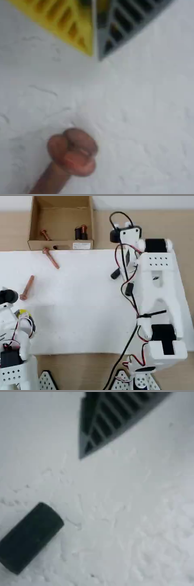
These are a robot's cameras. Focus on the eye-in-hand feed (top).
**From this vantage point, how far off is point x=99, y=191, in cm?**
about 14.0 centimeters

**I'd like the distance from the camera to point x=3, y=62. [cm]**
about 12.9 centimeters

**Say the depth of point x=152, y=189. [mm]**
about 141 millimeters

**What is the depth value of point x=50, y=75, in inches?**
about 5.2 inches

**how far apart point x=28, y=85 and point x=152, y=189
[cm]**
about 11.2 centimeters

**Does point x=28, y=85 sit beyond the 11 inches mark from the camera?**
no

